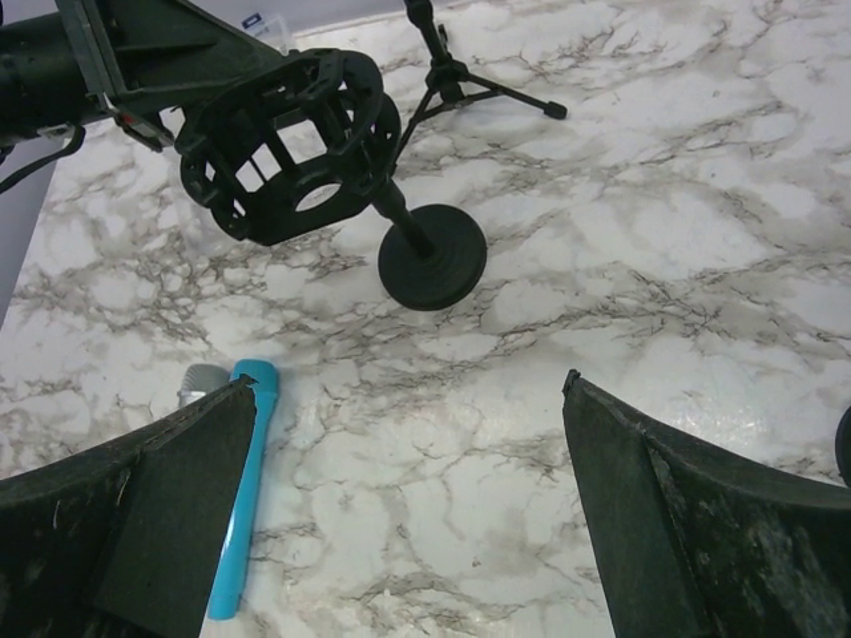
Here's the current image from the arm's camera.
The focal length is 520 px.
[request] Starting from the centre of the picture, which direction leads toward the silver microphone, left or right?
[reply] left
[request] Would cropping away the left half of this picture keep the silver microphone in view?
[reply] no
